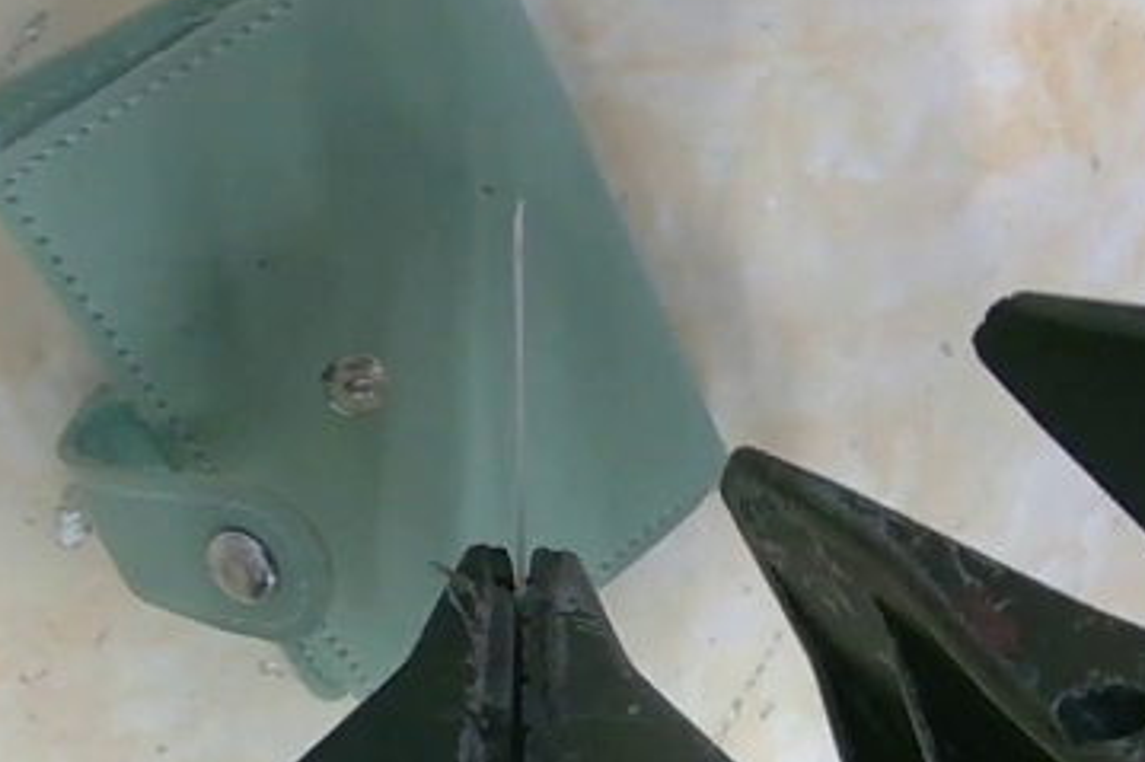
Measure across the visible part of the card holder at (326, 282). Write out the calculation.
Actual size ≈ 8.6 cm
Edge pixels: (60, 437), (605, 185)
Apparent size = √((605 − 60)² + (437 − 185)²) = 600 px
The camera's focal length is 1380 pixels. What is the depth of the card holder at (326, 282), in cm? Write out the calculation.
Distance = focal length × actual size ÷ apparent size = 1380 × 8.6 ÷ 600 = 19.8 cm
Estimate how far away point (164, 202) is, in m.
0.175
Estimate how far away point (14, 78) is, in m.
0.177
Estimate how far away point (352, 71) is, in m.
0.181
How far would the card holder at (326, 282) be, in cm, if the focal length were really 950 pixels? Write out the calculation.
Distance = focal length × actual size ÷ apparent size = 950 × 8.6 ÷ 600 = 13.6 cm
